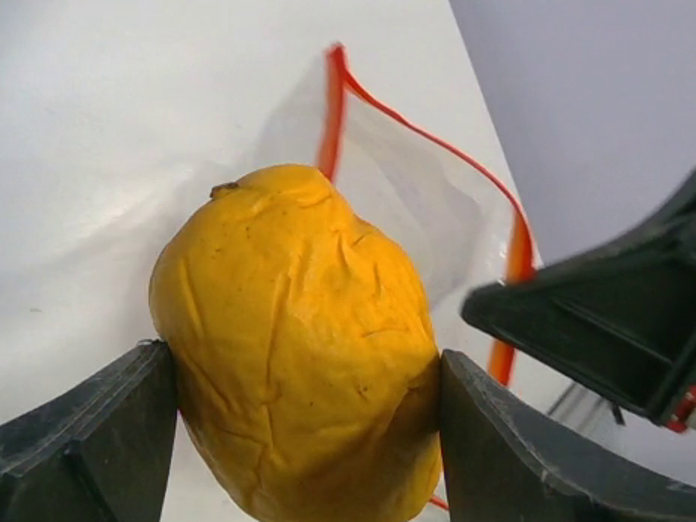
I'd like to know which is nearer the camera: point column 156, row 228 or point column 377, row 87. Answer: point column 156, row 228
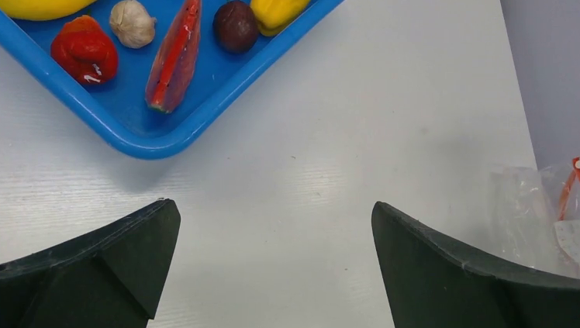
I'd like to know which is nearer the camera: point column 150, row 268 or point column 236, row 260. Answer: point column 150, row 268
